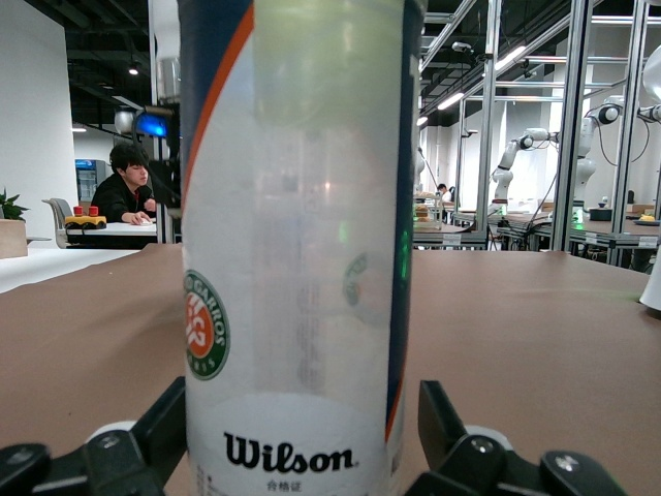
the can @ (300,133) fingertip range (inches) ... 4.5
